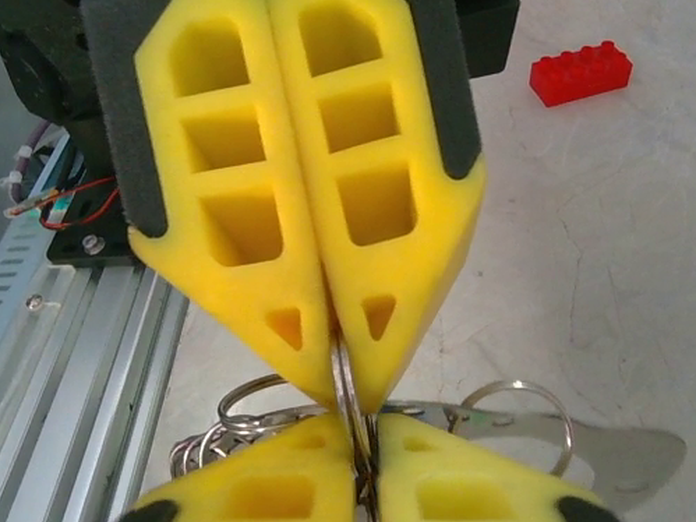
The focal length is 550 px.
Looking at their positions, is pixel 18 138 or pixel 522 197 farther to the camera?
pixel 18 138

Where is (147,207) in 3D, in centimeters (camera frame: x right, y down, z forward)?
(-2.8, -0.8, 7.7)

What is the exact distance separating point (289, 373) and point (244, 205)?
0.025 metres

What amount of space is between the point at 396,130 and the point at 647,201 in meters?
0.308

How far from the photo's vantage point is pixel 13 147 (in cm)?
45.6

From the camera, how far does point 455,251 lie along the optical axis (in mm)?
78

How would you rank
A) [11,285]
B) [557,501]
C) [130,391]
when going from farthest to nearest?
[11,285], [130,391], [557,501]

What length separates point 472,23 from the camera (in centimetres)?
11.9

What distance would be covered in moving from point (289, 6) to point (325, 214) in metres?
0.030

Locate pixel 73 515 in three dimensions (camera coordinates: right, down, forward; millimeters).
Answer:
(-133, 123, 271)

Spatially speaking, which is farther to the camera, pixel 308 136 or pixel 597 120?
pixel 597 120

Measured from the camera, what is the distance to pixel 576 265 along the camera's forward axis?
1.017ft

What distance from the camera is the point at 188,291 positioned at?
0.255ft

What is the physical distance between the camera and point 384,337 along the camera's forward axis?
0.078 metres

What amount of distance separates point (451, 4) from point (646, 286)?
0.887 feet

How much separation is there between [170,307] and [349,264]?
28.5cm

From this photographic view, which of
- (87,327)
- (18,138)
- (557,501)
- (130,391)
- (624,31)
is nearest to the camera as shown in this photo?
(557,501)

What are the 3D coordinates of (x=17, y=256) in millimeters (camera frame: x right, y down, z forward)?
(-227, -4, 378)

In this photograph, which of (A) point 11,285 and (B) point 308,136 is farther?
(A) point 11,285

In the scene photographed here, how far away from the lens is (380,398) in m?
0.080

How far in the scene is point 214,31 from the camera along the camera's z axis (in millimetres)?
78

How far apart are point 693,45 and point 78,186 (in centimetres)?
47.0

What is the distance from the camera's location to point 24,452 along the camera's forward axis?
0.295 m
